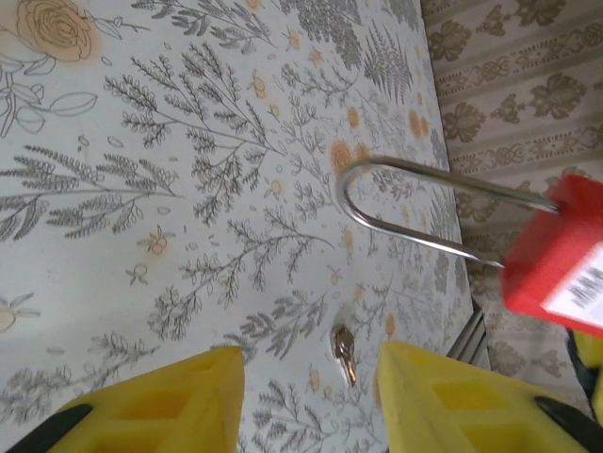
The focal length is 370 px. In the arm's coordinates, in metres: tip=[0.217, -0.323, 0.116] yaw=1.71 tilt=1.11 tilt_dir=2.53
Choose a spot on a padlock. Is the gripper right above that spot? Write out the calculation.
Padlock: pixel (551, 268)
Spot straight below the gripper: (116, 348)
Offset right in the picture ≈ 0.032 m
Offset up in the picture ≈ 0.023 m
Picture right, in the arm's axes = (cos(yaw), sin(yaw)) = (cos(1.71), sin(1.71)) = (-0.139, 0.990)
Picture up, in the arm's axes = (-sin(yaw), cos(yaw)) = (-0.990, -0.139)
Move = offset right × picture right + offset up × picture up = 0.032 × (-0.139, 0.990) + 0.023 × (-0.990, -0.139) = (-0.027, 0.028) m
Goal = tip + move = (0.217, -0.323) + (-0.027, 0.028) = (0.190, -0.295) m
Length of the move = √((-0.027)² + 0.028²) = 0.039 m
Lined up (within 0.02 m)? 0.039 ≥ 0.02, so no
